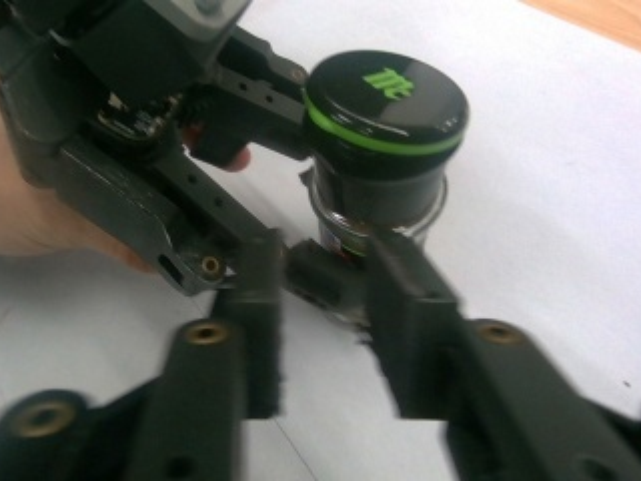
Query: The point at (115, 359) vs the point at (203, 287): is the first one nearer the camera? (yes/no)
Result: No.
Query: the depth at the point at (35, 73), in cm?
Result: 10.3
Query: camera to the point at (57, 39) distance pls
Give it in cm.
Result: 10.5
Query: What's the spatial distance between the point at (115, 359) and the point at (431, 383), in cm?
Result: 15.9
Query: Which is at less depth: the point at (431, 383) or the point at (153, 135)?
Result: point at (431, 383)
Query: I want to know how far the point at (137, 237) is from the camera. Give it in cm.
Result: 12.0
